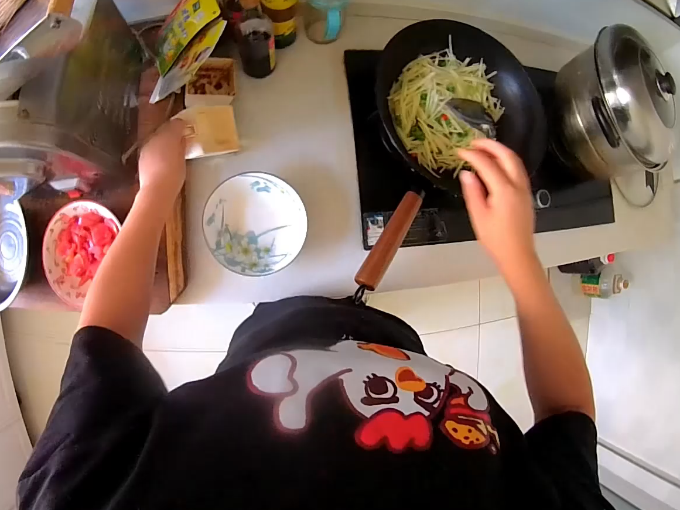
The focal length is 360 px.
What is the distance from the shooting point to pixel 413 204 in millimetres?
494

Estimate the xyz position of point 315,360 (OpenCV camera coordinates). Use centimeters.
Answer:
(-1.6, 7.6, 25.1)

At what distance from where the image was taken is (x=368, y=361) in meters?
0.262

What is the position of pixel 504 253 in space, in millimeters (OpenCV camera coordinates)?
(174, 2, 351)

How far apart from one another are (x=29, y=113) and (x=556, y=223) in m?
1.082

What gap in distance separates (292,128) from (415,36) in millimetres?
296

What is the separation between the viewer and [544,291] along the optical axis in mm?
344

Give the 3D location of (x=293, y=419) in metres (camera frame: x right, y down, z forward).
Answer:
(-0.026, 0.105, 0.210)

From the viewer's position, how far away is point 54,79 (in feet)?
0.912

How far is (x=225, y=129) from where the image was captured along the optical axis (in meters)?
0.566

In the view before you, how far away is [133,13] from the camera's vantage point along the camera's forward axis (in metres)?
0.515

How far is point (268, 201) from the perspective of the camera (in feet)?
2.064

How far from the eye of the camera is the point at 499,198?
345 mm

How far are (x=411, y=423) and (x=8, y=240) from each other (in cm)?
77.6

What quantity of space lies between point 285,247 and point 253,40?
1.190 feet

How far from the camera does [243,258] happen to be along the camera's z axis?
2.020 ft
